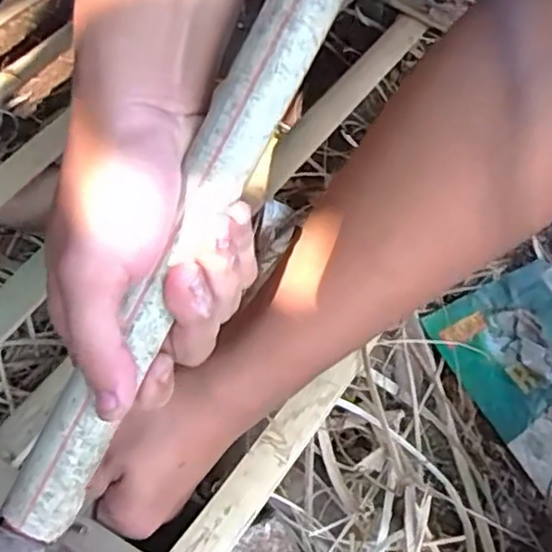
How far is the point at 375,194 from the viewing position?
265 mm

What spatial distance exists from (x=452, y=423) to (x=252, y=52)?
0.935 ft

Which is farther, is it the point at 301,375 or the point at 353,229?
the point at 301,375

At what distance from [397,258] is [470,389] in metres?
0.212

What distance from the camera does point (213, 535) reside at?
1.053 feet

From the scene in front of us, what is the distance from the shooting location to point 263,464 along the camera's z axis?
344mm

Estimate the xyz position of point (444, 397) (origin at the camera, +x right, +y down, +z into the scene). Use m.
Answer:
(0.109, 0.080, 0.433)

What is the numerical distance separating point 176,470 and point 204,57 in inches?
7.22

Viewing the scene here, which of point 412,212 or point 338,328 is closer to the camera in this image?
point 412,212

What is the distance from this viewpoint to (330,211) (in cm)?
28.2

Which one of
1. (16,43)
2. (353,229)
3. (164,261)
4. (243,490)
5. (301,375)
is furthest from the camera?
(16,43)

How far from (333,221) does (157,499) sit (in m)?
0.156

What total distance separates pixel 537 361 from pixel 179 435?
0.839 ft

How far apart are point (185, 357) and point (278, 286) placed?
0.059 metres

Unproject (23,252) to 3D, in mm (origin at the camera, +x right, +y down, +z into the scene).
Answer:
(-176, -16, 451)

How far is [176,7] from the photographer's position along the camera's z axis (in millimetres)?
246

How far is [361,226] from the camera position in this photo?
26.5 cm

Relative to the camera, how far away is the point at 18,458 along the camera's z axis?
0.328 metres

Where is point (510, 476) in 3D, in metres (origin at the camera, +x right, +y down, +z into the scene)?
(0.147, 0.126, 0.417)

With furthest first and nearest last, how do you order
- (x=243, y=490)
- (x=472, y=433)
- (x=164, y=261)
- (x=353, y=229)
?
(x=472, y=433) > (x=243, y=490) > (x=353, y=229) > (x=164, y=261)

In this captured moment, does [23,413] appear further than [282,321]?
Yes

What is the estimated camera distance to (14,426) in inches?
13.27

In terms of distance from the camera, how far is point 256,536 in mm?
333
